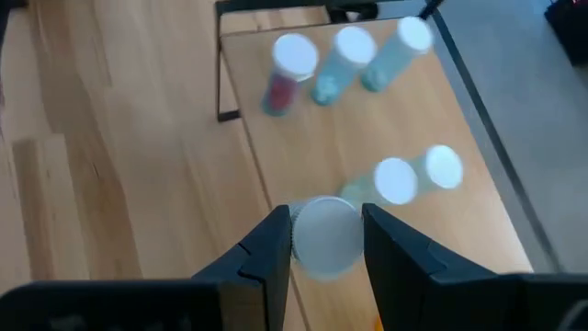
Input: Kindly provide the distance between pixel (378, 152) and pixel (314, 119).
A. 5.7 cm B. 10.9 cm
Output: A.
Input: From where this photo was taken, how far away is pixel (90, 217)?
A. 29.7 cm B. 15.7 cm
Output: A.
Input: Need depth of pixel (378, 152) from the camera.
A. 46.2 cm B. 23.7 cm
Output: B.
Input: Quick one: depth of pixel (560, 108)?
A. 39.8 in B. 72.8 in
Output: B.
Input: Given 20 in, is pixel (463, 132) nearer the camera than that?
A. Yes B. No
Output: A.
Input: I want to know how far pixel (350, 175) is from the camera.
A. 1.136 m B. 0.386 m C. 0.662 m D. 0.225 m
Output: D.
